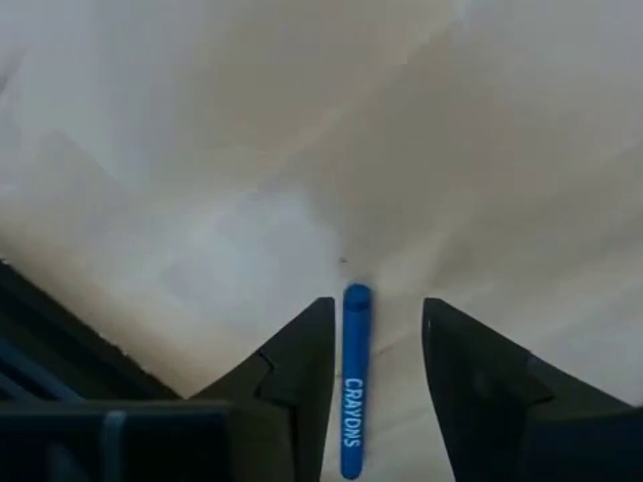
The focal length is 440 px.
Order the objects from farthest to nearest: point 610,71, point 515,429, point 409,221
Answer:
point 409,221 > point 610,71 > point 515,429

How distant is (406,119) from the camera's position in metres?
0.096

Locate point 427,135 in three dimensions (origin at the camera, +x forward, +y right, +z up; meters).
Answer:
(0.097, 0.024, 0.024)

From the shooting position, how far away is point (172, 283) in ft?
0.422

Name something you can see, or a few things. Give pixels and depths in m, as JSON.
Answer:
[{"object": "blue crayon", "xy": [352, 382], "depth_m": 0.131}]

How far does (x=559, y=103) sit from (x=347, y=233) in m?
0.056

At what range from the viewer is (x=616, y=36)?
0.266ft

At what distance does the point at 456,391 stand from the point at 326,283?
5.0 cm

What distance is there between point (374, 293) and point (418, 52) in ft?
0.202

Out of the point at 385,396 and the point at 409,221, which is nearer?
the point at 409,221

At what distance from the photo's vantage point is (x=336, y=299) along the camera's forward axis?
0.399ft

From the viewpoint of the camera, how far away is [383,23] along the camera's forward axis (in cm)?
8.8

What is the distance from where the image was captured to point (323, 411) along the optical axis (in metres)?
0.083

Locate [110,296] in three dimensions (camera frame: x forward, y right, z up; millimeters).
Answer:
(135, -64, -17)

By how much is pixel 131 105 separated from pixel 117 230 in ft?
0.120

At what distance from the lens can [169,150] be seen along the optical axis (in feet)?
0.358

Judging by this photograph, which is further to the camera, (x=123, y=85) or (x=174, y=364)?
(x=174, y=364)

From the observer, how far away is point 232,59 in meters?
0.096
